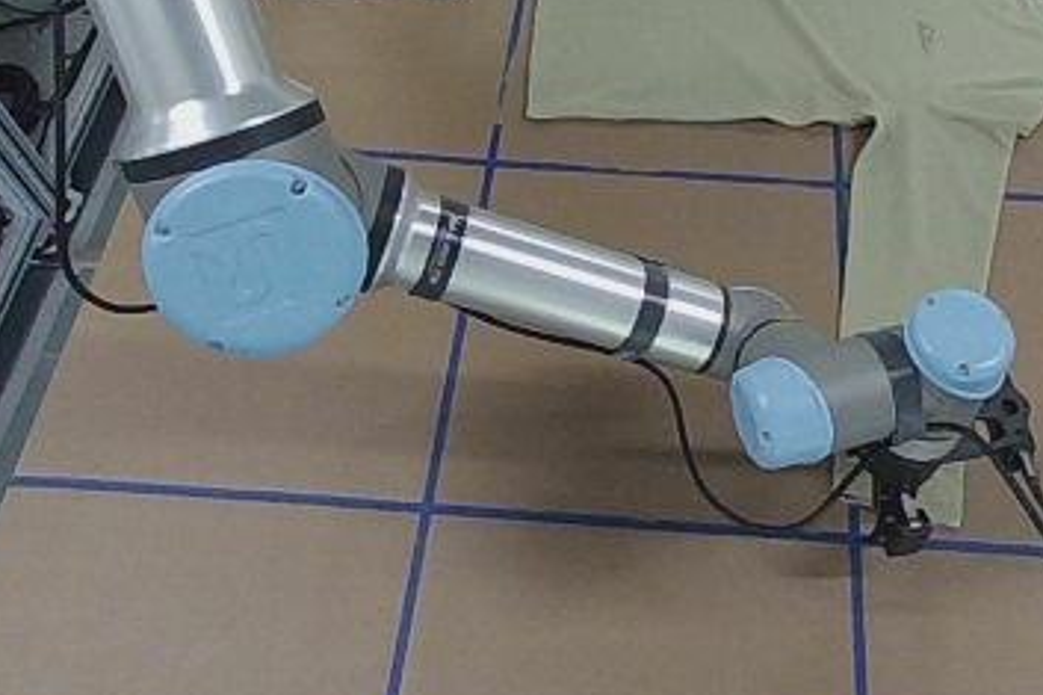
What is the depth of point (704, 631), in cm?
95.7
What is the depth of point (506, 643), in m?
0.95
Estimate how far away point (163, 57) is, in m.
0.59
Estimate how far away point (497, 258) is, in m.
0.80
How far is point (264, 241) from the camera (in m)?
0.59
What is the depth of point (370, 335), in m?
1.12
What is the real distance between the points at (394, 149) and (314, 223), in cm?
67.6
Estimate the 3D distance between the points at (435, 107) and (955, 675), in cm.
81.5
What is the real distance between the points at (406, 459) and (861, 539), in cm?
43.5
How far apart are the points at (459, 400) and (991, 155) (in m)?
0.66
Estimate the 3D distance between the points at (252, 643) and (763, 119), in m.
0.76
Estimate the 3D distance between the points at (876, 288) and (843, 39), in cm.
35.7
